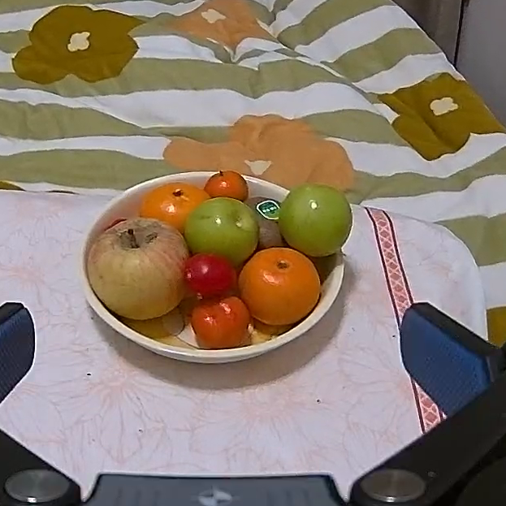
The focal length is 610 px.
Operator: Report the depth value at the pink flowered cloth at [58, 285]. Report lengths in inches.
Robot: Depth: 18.4 in.
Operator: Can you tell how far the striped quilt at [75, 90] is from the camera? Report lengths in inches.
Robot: Depth: 41.7 in.
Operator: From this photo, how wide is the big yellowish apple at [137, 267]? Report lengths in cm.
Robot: It's about 6.8 cm across.
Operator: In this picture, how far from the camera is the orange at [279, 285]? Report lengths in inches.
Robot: About 16.3 in.
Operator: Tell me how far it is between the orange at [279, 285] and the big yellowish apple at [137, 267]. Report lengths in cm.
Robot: Around 9.9 cm, point to point.
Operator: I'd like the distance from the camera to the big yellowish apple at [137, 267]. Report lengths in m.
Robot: Roughly 0.396 m.
